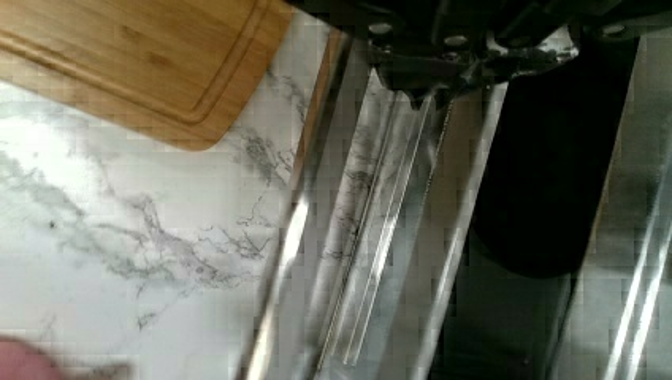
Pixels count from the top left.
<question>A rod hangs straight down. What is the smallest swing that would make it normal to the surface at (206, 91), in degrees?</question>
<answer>8 degrees</answer>
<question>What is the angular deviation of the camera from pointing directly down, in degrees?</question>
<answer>25 degrees</answer>
